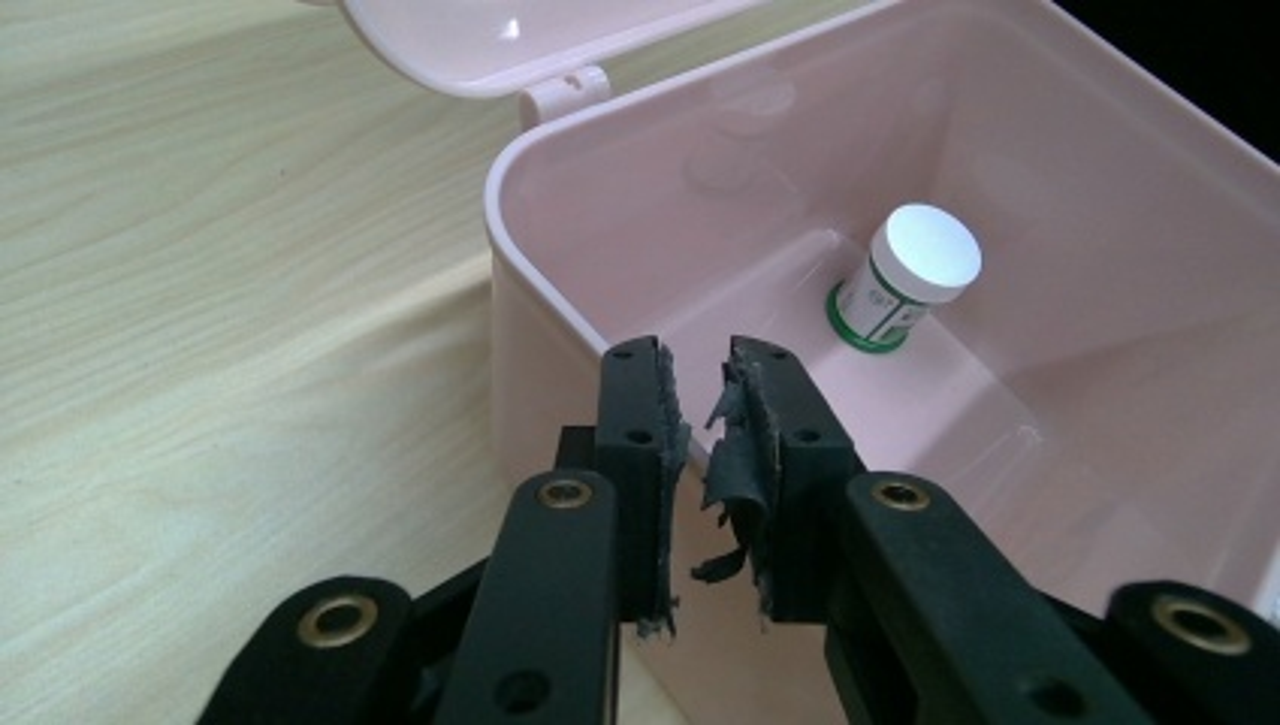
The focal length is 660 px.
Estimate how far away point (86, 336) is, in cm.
22.2
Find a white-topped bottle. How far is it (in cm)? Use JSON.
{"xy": [922, 267], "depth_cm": 24.5}
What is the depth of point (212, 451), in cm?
21.2
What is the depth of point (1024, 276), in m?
0.266
